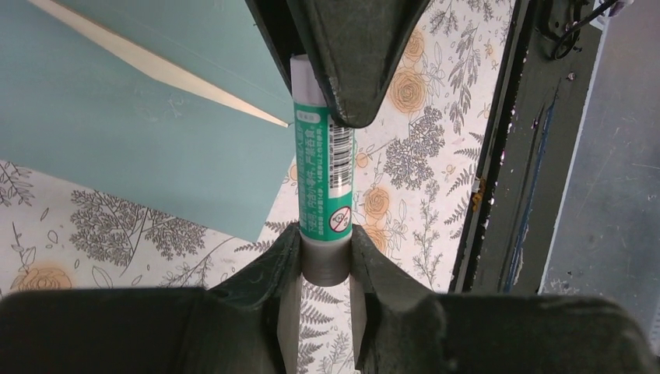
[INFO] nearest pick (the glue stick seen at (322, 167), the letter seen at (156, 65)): The glue stick
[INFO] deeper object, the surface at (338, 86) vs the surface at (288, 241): The surface at (288, 241)
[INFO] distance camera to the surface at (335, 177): 106 mm
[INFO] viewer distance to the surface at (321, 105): 95 mm
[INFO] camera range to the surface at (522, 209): 390 mm
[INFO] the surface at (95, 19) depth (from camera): 204 mm
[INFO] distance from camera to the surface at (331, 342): 308 mm
